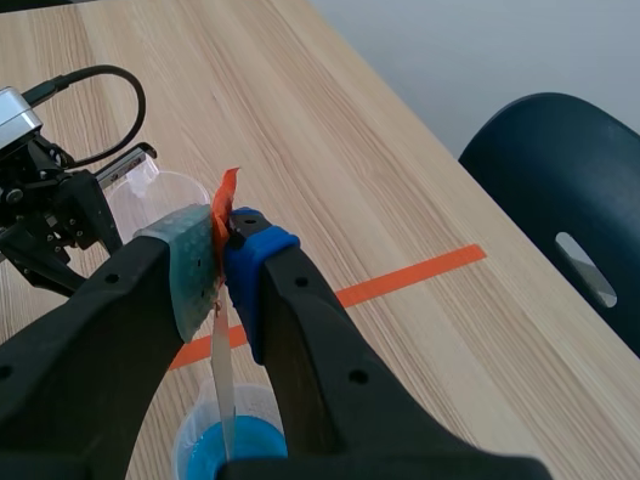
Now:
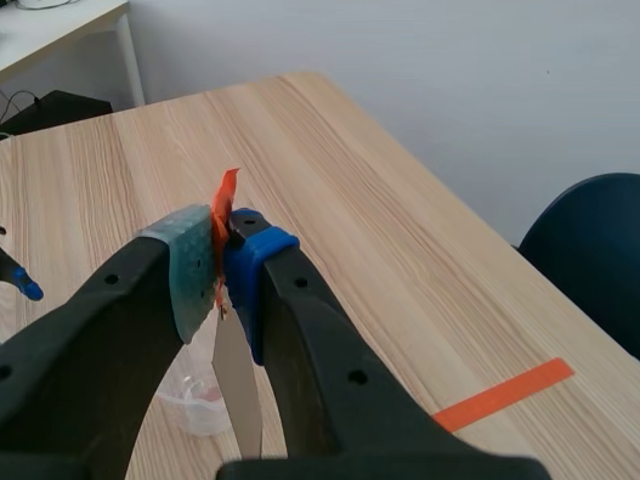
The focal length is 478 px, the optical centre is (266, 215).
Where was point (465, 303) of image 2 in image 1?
[402, 196]
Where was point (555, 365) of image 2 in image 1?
[472, 249]
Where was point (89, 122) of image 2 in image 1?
[52, 9]
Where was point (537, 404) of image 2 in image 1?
[452, 278]
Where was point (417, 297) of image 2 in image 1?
[360, 188]
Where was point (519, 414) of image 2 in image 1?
[435, 285]
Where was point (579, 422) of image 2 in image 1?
[484, 292]
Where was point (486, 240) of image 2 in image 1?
[428, 145]
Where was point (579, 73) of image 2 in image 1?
[535, 5]
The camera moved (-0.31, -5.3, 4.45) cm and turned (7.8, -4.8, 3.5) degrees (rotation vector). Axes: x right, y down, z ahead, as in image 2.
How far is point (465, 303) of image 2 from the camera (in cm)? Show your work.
Match in image 1: (402, 196)
Lens distortion: small
With the camera's turn undone = (402, 196) rotated by (-7.8, 4.8, -3.5) degrees = (447, 252)
Shift in y = 252 - 303 = -51 px
Pixels from centre = 252 - 215 = 37 px
Depth = (focal length · move down - pixels from centre · move ahead) / shift = (478 · (-5.3) - 37 · 4.45) / (-51) = (-2533.4 - 164.65) / (-51) = -2698.05 / (-51) = 52.9 cm
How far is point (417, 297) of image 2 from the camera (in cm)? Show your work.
Match in image 1: (360, 188)
Lens distortion: small
With the camera's turn undone = (360, 188) rotated by (-7.8, 4.8, -3.5) degrees = (403, 246)
Shift in y = 246 - 297 = -51 px
Pixels from centre = 246 - 215 = 31 px
Depth = (focal length · move down - pixels from centre · move ahead) / shift = (478 · (-5.3) - 31 · 4.45) / (-51) = (-2533.4 - 137.95) / (-51) = -2671.35 / (-51) = 52.4 cm
